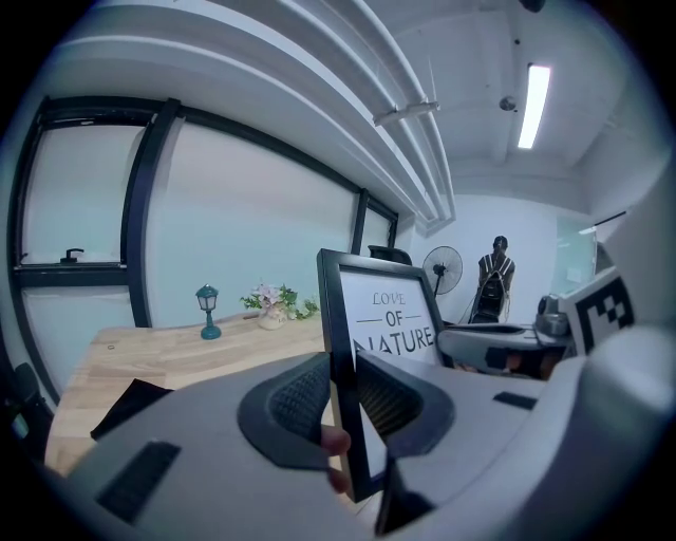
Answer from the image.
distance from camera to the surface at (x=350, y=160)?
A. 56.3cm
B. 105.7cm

B

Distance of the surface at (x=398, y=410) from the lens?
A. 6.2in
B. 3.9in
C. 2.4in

C

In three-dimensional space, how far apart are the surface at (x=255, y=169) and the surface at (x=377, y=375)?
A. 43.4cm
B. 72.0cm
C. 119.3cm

C

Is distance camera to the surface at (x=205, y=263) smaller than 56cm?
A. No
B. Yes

A

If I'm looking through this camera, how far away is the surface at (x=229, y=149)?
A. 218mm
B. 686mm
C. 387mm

B

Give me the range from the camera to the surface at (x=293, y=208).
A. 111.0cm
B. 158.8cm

A

